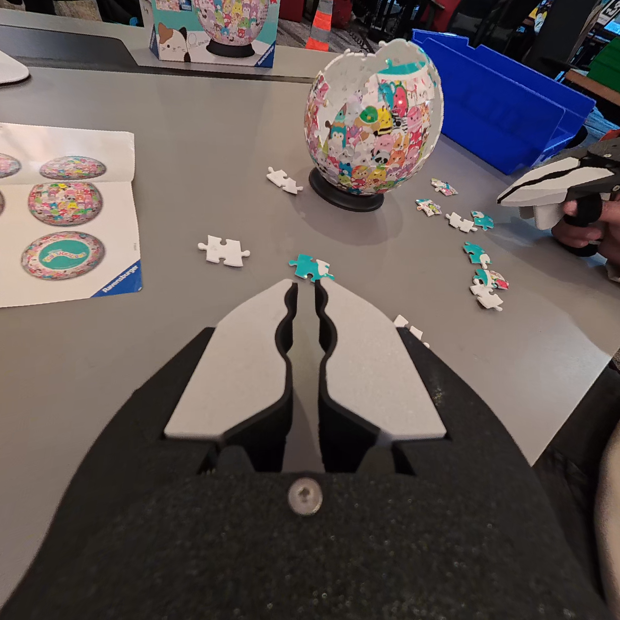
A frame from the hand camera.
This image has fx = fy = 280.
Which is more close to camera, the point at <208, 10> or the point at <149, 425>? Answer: point at <149, 425>
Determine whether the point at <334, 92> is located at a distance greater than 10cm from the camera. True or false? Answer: True.
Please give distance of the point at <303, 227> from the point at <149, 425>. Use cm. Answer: 23
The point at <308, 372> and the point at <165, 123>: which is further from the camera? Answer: point at <165, 123>
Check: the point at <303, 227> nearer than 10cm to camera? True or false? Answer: False.
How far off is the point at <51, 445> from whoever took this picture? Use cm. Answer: 13
